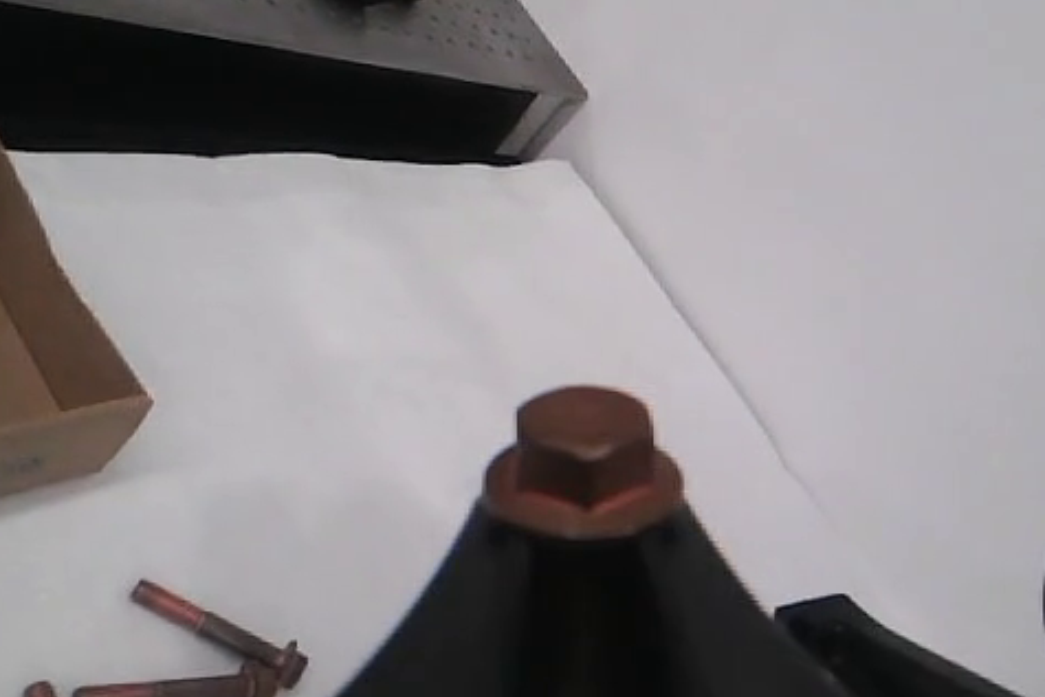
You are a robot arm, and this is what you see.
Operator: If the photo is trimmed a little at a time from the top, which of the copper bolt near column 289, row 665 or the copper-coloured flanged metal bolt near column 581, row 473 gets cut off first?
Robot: the copper-coloured flanged metal bolt
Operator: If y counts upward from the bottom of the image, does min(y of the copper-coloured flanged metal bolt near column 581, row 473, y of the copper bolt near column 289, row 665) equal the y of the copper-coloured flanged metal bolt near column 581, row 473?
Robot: no
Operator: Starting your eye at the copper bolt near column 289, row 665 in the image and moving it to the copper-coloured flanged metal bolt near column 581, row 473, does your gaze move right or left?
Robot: right
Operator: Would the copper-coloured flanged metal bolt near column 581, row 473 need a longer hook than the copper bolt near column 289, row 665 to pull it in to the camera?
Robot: no
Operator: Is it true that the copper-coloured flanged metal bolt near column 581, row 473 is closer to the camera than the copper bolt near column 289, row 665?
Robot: yes
